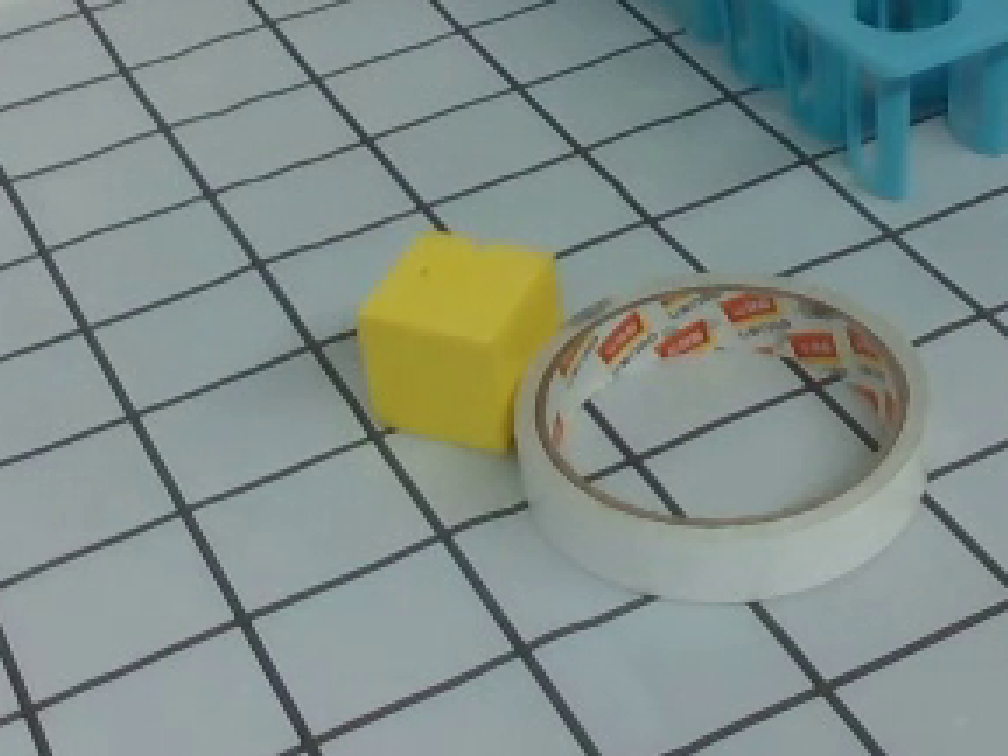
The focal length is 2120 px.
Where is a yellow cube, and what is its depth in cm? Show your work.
Pixel: (467, 313)
Edges: (430, 436), (477, 246)
Span in pixels = sqrt((477 - 430)**2 + (436 - 246)**2) = 196 px
Physical span ~ 4.6 cm
Distance from the camera = focal length * physical span / span in pixels = 2120 * 4.6 / 196 = 49.8 cm
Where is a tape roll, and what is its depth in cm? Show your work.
Pixel: (785, 551)
Edges: (516, 439), (922, 439)
Span in pixels = 922 - 516 = 406 px
Physical span ~ 8.8 cm
Distance from the camera = focal length * physical span / span in pixels = 2120 * 8.8 / 406 = 46.0 cm
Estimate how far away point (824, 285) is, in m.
0.54
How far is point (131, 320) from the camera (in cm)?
54.9
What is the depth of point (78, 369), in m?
0.54
